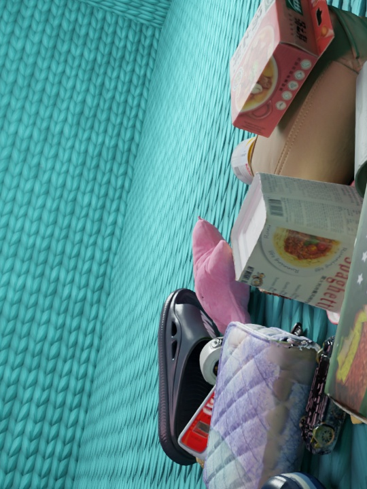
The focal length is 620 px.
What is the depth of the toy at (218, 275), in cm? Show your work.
Edge pixels: (199, 218), (247, 323)
Physical span parallel to the image plane ≈ 16.2 cm
Span in the image = √((247 − 199)² + (323 − 218)²) = 115 px
Distance from the camera = focal length × physical span ÷ span in the image = 620 × 16.2 ÷ 115 = 87.3 cm
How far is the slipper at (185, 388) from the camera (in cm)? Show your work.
Edge pixels: (194, 292), (172, 461)
Physical span parallel to the image plane ≈ 24.6 cm
Span in the image = √((194 − 172)² + (461 − 292)²) = 170 px
Distance from the camera = focal length × physical span ÷ span in the image = 620 × 24.6 ÷ 170 = 89.7 cm
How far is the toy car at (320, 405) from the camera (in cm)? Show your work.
Edge pixels: (333, 342), (305, 447)
Physical span parallel to the image plane ≈ 9.7 cm
Span in the image = √((333 − 305)² + (447 − 342)²) = 109 px
Distance from the camera = focal length × physical span ÷ span in the image = 620 × 9.7 ÷ 109 = 55.2 cm
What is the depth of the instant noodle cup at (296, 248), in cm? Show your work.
Edge pixels: (305, 179), (281, 297)
Physical span parallel to the image plane ≈ 10.9 cm
Span in the image = √((305 − 281)² + (297 − 179)²) = 120 px
Distance from the camera = focal length × physical span ÷ span in the image = 620 × 10.9 ÷ 120 = 56.3 cm
